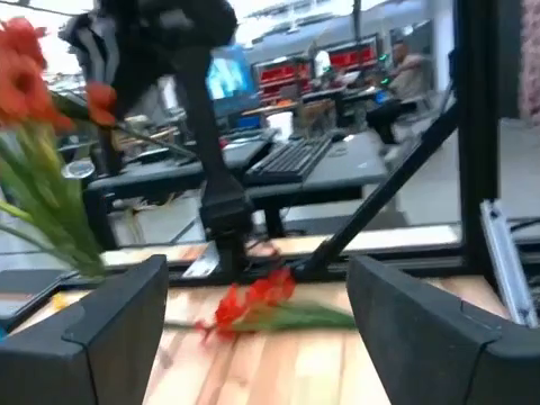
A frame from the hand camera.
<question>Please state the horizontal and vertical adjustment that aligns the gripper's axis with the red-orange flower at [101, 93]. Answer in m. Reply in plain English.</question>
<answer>To center the red-orange flower at [101, 93] on the tool axis, the gripper moves 0.106 m to the left and 0.041 m up.</answer>
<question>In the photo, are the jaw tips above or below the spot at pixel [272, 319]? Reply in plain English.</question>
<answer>In the photo, the jaw tips are above the spot at pixel [272, 319].</answer>
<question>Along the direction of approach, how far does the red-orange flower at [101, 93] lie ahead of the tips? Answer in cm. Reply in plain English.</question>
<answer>Along where the gripper points, the separation between its tips and the red-orange flower at [101, 93] is 19.3 cm.</answer>
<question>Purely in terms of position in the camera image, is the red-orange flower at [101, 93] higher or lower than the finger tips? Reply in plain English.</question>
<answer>In the camera image, the red-orange flower at [101, 93] appears higher than the finger tips.</answer>
